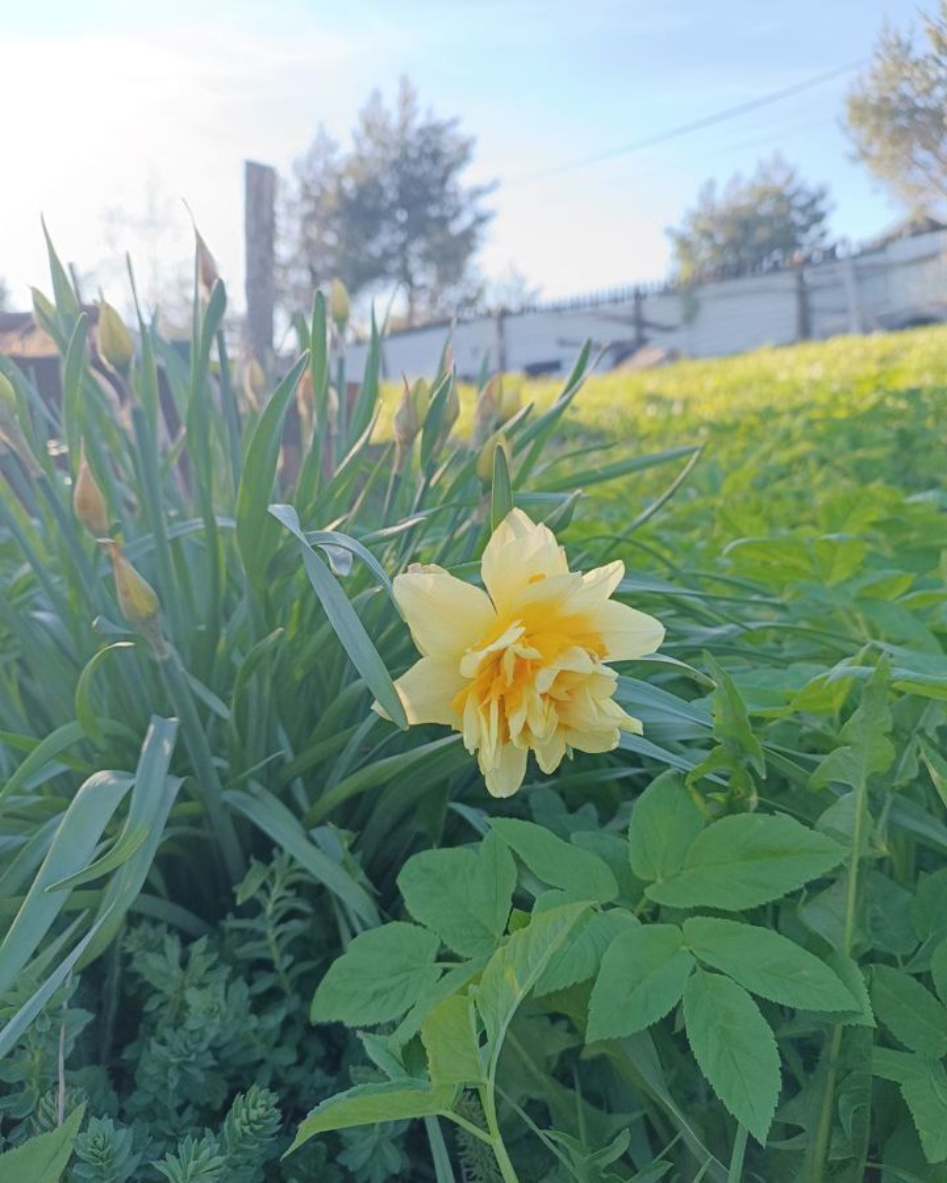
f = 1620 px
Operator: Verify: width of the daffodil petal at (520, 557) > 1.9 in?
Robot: no
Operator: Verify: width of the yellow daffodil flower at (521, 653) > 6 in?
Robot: no
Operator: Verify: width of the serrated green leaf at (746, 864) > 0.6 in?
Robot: yes
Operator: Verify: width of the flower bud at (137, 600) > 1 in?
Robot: no
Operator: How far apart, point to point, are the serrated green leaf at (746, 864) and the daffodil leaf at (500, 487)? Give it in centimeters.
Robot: 16.6 cm
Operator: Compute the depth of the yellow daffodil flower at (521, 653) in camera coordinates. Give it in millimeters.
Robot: 515 mm
